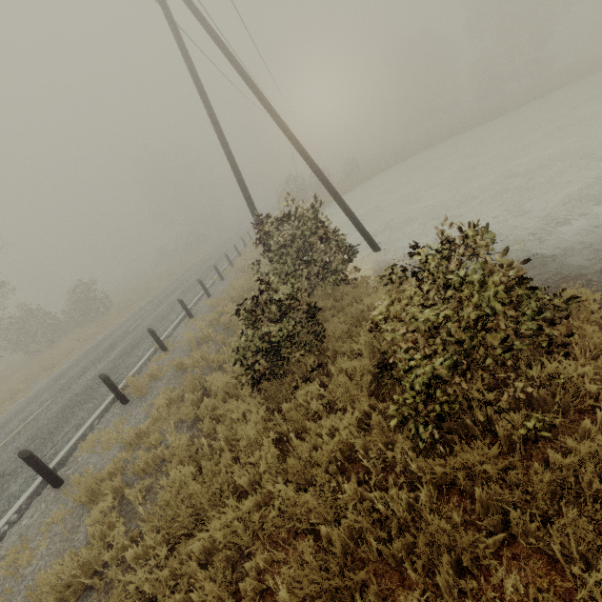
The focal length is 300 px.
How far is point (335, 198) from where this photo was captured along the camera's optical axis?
34.6 feet

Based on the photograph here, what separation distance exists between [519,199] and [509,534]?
10.7 meters

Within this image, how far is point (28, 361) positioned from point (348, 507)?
2680cm

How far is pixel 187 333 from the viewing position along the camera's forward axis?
31.6ft

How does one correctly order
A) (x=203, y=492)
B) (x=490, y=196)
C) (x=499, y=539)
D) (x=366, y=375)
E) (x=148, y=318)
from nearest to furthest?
(x=499, y=539) → (x=203, y=492) → (x=366, y=375) → (x=490, y=196) → (x=148, y=318)

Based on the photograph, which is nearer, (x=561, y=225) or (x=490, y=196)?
(x=561, y=225)

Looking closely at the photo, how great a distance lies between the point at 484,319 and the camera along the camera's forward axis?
3.36 metres

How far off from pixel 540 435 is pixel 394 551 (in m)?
1.87

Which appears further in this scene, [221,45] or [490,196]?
[490,196]

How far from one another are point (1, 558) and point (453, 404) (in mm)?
7708

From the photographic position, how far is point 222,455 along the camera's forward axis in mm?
4971

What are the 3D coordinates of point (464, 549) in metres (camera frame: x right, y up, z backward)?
(1.41, -2.14, -2.62)

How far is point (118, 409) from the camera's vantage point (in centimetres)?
838

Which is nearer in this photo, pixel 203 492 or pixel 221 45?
pixel 203 492

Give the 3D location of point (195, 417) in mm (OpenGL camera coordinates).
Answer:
(-2258, -2497, -6499)

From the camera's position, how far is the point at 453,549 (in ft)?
8.84

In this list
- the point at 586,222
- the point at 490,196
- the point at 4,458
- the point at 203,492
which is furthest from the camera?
the point at 490,196

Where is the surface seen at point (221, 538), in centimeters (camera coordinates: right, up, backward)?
(-89, -266, -339)

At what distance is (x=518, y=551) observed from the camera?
8.73ft

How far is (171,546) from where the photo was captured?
163 inches
